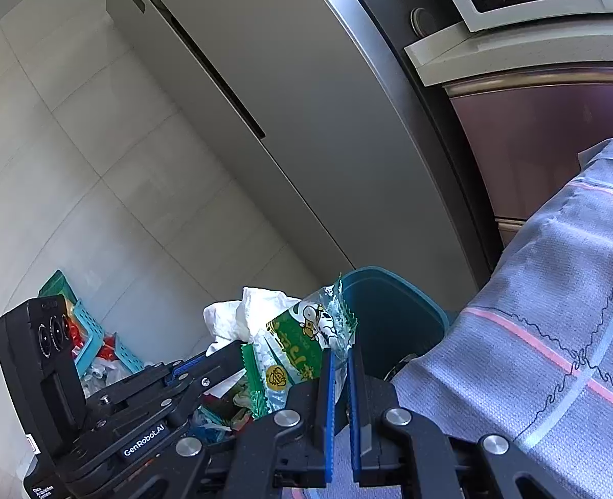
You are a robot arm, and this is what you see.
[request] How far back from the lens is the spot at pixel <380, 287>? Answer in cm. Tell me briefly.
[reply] Along the camera's viewing axis, the spot at pixel <380, 287> is 37.7 cm out.
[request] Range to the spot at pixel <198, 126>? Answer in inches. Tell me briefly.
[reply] The estimated depth of the spot at pixel <198, 126> from the camera is 43.7 in.
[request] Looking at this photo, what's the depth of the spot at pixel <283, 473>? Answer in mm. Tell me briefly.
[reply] Seen from the camera, the spot at pixel <283, 473> lies at a depth of 62 mm.
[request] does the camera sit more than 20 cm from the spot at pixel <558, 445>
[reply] No.
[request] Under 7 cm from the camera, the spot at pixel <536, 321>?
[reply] No.
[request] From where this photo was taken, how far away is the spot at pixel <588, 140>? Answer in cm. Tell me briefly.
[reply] In camera coordinates, the spot at pixel <588, 140> has a depth of 32.8 cm.
